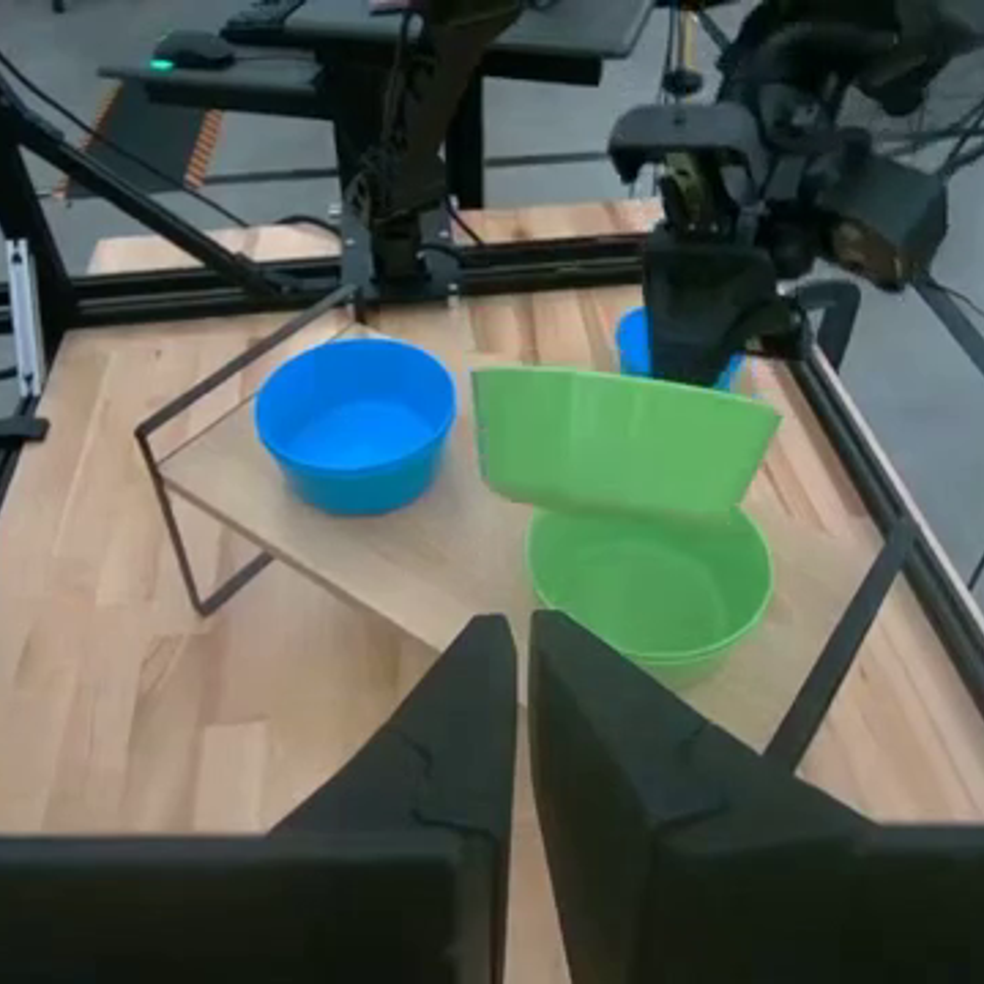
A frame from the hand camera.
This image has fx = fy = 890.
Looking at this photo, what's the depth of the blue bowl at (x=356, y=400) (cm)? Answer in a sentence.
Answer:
Along the camera's viewing axis, the blue bowl at (x=356, y=400) is 58.4 cm out.
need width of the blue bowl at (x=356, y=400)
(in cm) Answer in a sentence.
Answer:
To fit around the blue bowl at (x=356, y=400), the fingers should spread 11.6 cm.
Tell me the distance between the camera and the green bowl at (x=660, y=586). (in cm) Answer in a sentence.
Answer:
The green bowl at (x=660, y=586) has a depth from the camera of 46.5 cm.
